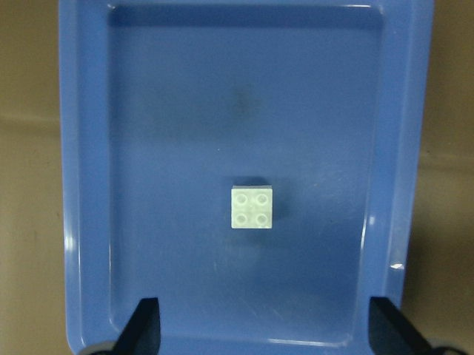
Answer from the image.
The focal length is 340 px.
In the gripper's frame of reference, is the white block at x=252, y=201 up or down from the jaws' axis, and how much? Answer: up 0.023 metres
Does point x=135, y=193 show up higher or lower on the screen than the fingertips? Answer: higher
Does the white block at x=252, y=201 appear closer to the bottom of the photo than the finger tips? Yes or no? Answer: no
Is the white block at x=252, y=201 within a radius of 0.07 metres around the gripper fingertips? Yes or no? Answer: no
